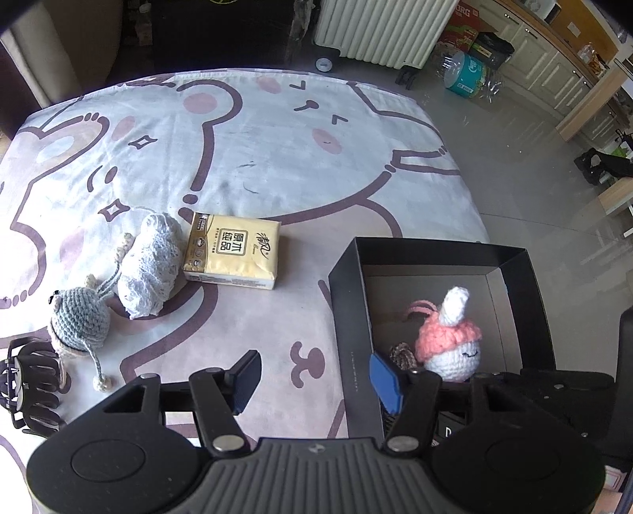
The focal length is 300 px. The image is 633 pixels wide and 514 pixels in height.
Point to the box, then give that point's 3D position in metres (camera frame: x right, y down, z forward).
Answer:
(352, 316), at (0.026, 0.020, 0.205)

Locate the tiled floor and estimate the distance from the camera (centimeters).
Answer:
(526,166), 78.3 centimeters

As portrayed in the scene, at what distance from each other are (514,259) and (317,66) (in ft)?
2.467

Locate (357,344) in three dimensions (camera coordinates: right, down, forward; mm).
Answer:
(29, 39, 200)

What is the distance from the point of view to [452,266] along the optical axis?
0.872 feet

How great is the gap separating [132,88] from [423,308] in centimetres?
48.2

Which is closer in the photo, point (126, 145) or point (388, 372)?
point (388, 372)

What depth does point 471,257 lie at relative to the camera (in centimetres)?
25.3

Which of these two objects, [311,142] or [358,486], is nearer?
[358,486]

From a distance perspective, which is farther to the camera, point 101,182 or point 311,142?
point 311,142

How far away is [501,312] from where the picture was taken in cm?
28.0

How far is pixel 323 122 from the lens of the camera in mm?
337

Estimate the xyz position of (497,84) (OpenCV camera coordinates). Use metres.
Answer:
(0.678, -0.760, 0.742)

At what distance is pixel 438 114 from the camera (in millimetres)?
731

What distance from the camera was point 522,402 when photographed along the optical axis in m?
0.069

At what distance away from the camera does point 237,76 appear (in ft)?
1.089

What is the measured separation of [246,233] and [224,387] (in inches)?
6.16

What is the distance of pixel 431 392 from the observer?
82mm

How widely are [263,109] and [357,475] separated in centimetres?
38.9
